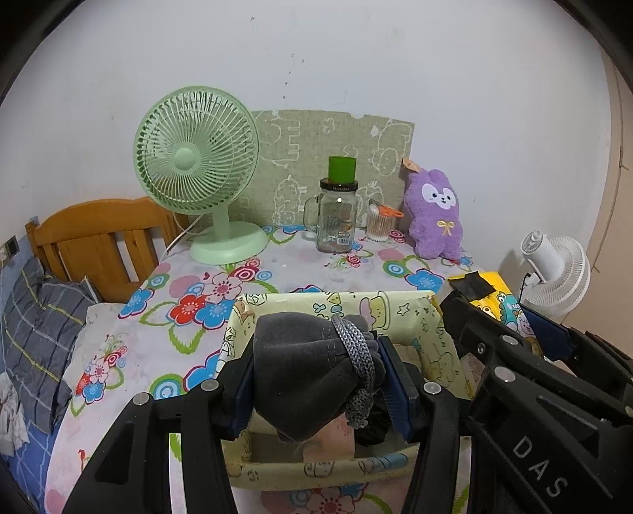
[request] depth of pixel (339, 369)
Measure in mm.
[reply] 87 millimetres
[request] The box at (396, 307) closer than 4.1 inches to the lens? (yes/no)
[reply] no
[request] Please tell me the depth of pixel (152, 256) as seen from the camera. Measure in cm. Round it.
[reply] 60 centimetres
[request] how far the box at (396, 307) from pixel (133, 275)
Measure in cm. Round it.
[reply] 82 centimetres
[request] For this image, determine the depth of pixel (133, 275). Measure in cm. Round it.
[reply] 65 centimetres
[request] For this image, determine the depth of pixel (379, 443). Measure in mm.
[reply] 168 millimetres
